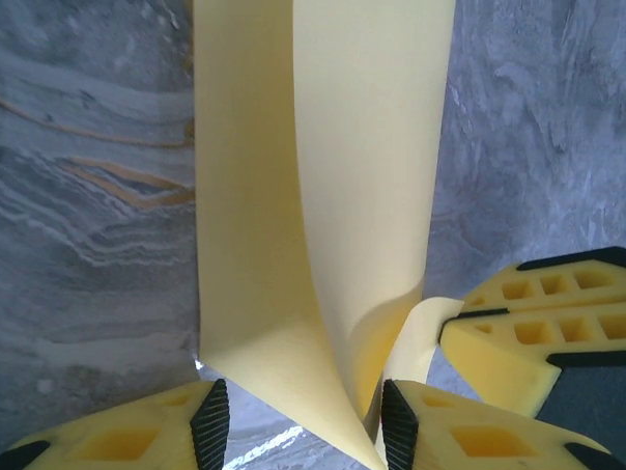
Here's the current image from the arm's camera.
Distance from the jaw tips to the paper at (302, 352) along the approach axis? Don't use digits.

One centimetre

